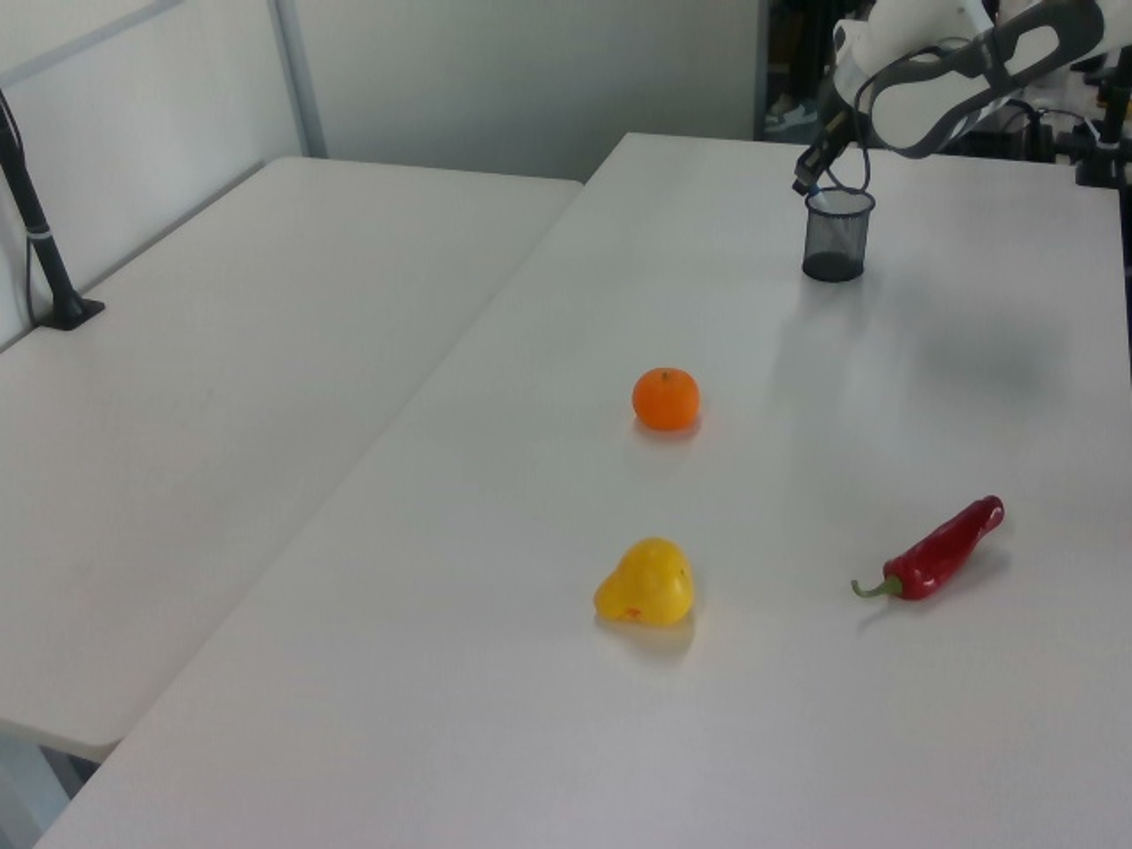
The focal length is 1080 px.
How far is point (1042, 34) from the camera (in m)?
0.990
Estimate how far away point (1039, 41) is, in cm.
99.4
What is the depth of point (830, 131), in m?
1.312
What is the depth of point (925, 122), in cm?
110.1
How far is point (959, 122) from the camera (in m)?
1.090
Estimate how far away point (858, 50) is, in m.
1.221
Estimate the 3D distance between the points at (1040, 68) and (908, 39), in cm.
19.2
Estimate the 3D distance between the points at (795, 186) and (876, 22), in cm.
27.8
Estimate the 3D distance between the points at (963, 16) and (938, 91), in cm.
11.3
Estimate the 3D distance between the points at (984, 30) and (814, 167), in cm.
25.7
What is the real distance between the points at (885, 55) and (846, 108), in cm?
9.8
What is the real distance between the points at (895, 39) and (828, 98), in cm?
13.9
